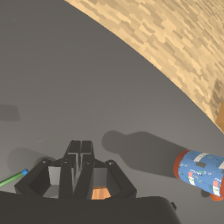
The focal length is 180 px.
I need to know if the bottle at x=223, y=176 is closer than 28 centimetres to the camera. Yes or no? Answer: Yes
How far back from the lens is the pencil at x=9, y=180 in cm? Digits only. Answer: 20.6
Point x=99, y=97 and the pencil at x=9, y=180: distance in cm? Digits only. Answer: 17.9
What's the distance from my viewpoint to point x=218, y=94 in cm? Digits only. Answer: 133.3
